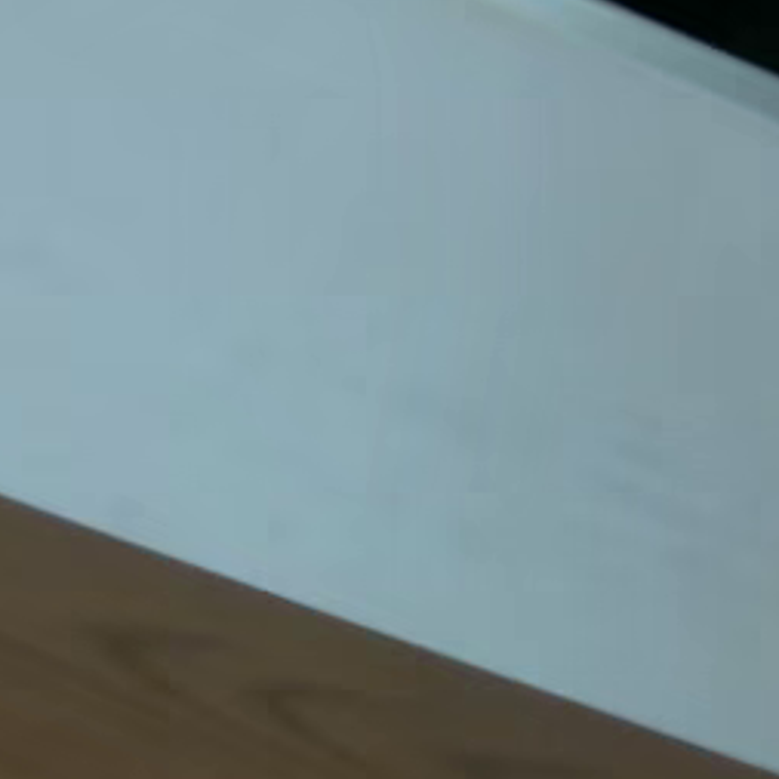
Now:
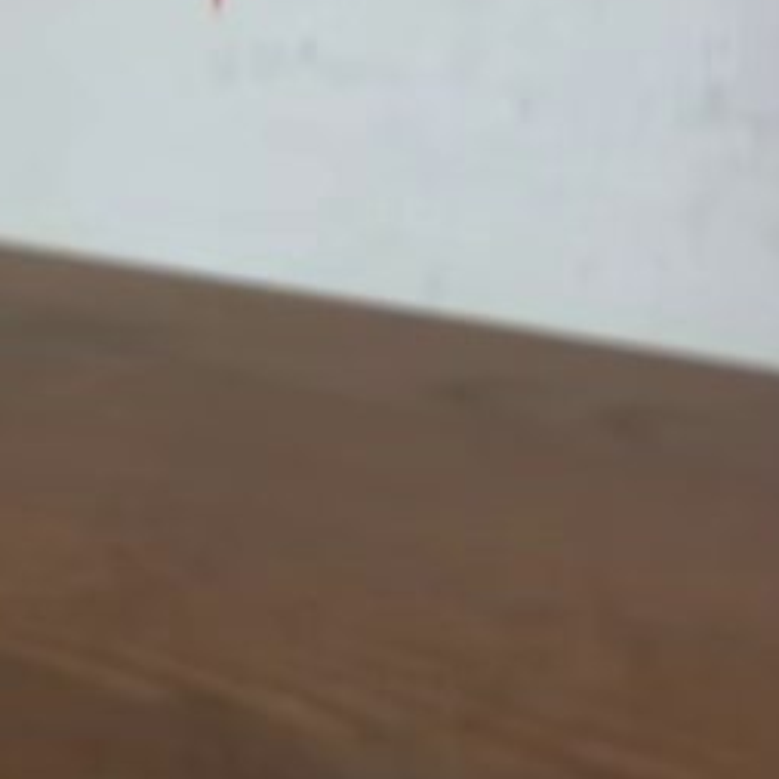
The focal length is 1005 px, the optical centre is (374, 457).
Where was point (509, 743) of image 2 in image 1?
out of view
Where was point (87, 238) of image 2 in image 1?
out of view
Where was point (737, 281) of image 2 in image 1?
[420, 571]
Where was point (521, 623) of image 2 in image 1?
out of view
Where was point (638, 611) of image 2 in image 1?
out of view
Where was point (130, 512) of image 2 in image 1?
out of view
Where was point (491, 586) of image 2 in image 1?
out of view
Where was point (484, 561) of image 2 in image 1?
out of view
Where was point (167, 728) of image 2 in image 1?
out of view
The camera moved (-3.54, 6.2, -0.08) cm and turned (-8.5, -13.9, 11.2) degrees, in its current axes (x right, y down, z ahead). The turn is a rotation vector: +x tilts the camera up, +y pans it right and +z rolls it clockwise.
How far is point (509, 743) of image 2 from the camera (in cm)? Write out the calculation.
Match in image 1: out of view, so can't triangulate
Depth by eye ~ 32.7 cm
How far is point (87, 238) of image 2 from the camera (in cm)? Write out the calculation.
Match in image 1: out of view, so can't triangulate
Depth by eye ~ 63.4 cm
